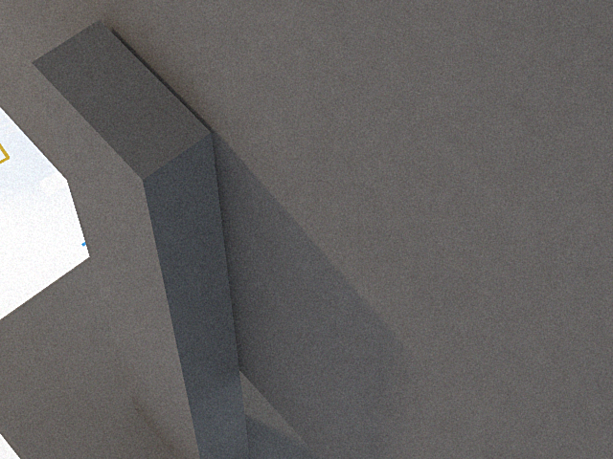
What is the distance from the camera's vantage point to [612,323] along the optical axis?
27.2 centimetres

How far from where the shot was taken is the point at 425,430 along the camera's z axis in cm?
40.5

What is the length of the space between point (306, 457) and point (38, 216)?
195 millimetres

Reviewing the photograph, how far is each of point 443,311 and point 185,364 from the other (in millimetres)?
181

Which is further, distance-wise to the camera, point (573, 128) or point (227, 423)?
point (227, 423)

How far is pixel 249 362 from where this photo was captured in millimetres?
526

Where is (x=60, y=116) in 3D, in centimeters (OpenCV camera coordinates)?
(-7.6, -3.5, 41.8)

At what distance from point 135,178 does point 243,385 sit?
27.2 cm

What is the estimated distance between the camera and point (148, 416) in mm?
620

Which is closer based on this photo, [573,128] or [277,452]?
[573,128]

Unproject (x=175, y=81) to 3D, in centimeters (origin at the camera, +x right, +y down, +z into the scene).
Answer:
(-3.8, -4.3, 39.8)

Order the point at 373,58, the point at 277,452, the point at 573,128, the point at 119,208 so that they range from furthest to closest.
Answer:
the point at 277,452 → the point at 119,208 → the point at 373,58 → the point at 573,128

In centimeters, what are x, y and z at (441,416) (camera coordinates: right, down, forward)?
(3.8, 5.3, 38.7)

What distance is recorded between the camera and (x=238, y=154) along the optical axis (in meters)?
0.391

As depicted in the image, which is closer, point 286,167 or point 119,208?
point 286,167

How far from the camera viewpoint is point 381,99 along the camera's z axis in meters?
0.295

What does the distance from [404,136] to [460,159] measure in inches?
0.74

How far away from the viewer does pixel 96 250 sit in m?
0.494

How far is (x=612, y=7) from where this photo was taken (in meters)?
0.211

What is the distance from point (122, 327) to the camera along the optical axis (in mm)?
544

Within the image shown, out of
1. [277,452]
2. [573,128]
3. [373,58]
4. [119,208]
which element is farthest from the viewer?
[277,452]

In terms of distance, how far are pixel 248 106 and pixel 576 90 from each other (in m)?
0.144
